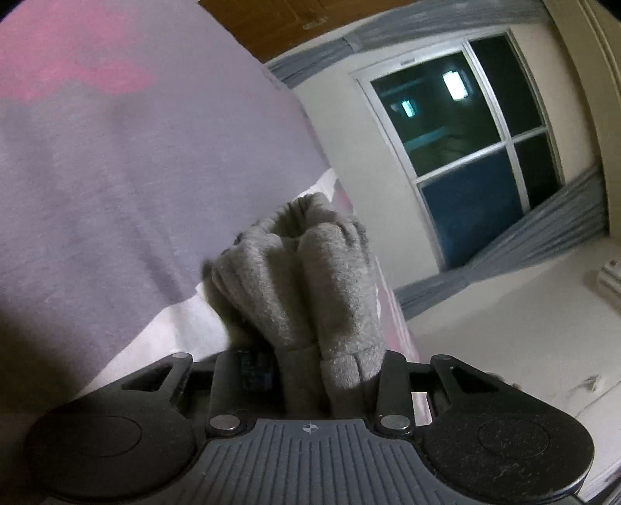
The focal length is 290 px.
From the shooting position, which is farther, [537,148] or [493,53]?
[537,148]

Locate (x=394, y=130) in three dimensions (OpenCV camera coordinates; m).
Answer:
(0.555, -0.938, 1.742)

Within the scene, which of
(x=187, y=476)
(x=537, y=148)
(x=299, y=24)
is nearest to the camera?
(x=187, y=476)

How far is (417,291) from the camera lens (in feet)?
6.813

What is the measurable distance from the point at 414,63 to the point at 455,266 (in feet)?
5.143

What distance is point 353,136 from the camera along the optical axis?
1742mm

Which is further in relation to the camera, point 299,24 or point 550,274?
point 550,274

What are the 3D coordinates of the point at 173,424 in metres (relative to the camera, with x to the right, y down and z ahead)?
(-0.032, 0.036, 0.056)

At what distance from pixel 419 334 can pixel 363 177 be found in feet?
4.496

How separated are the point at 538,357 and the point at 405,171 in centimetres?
157.9

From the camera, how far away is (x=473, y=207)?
6.338ft

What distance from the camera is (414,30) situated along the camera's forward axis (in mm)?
1272

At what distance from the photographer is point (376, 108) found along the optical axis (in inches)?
66.43

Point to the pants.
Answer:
(311,280)

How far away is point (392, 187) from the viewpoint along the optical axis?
6.145ft

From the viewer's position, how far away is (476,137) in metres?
1.725

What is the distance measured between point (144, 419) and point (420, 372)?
0.279 ft

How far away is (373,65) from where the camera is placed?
1541mm
